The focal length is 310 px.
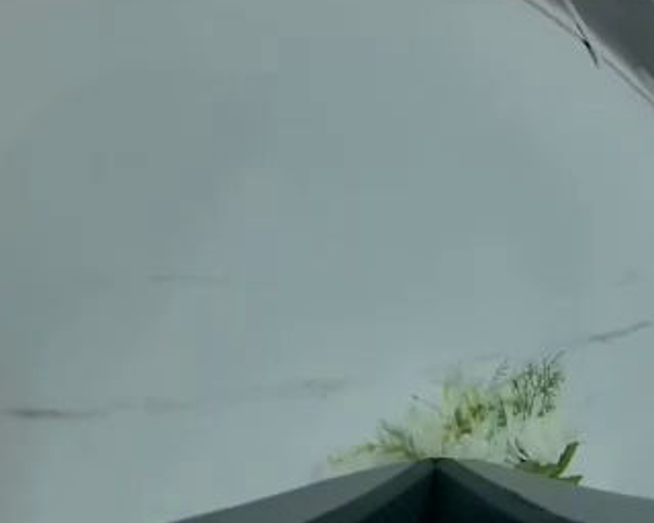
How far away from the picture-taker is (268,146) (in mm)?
400

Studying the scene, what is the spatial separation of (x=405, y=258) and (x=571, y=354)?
325 millimetres

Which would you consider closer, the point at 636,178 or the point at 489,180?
the point at 489,180

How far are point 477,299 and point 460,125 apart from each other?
31.8 cm

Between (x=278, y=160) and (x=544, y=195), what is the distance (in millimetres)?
471

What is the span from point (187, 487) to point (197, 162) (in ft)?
1.109

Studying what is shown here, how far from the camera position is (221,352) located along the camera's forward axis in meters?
0.308

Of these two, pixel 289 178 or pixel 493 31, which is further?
pixel 493 31

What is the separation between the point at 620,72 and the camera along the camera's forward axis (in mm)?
979

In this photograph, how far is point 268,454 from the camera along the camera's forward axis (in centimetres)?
27.8

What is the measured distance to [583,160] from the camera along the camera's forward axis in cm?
57.2

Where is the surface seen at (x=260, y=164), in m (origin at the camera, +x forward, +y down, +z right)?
(0.388, -0.116, -0.083)

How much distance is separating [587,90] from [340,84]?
3.029 ft

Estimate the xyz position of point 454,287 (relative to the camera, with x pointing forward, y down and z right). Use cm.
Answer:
(37.7, 3.2, 16.4)

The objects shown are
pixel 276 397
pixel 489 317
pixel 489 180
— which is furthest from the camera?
pixel 489 180

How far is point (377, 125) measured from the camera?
17.61 inches

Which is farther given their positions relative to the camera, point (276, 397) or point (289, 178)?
point (289, 178)

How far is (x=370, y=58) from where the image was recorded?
500mm

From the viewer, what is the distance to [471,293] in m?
0.378

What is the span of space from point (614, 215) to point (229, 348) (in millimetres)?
837

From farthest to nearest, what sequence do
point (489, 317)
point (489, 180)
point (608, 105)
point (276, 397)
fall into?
point (608, 105) → point (489, 180) → point (489, 317) → point (276, 397)

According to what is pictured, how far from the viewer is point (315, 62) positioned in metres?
0.470

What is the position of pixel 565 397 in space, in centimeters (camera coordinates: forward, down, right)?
(34.2, 20.9, 34.9)
